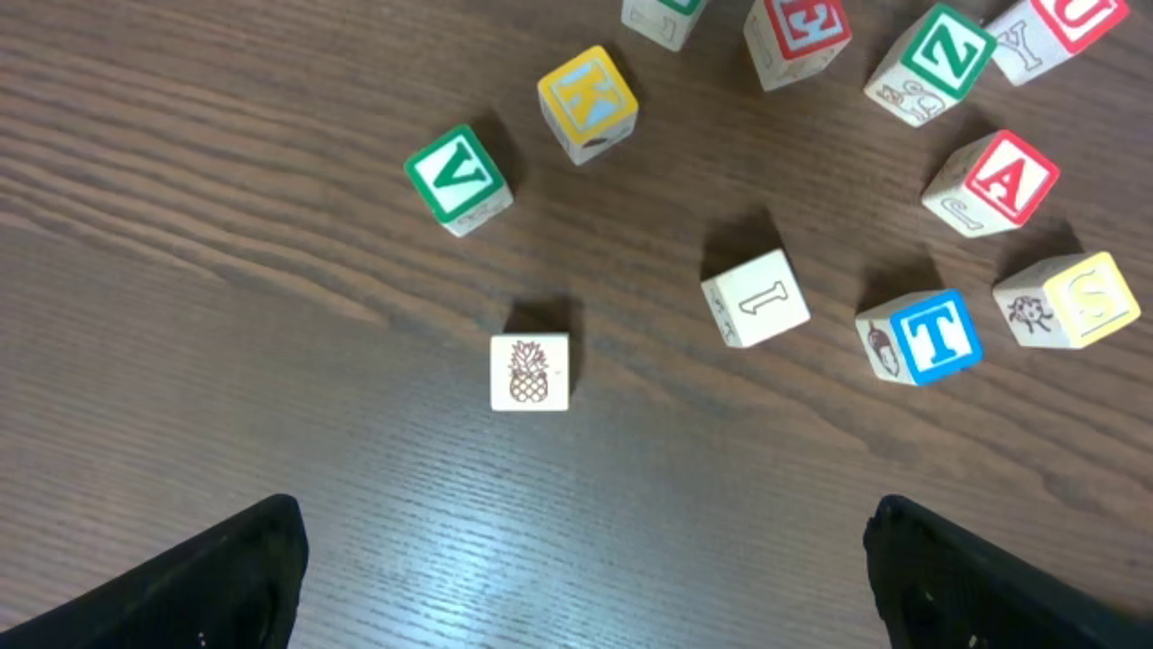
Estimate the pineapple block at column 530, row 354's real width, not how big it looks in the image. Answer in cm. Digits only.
3.0

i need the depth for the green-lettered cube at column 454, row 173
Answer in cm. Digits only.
22.9

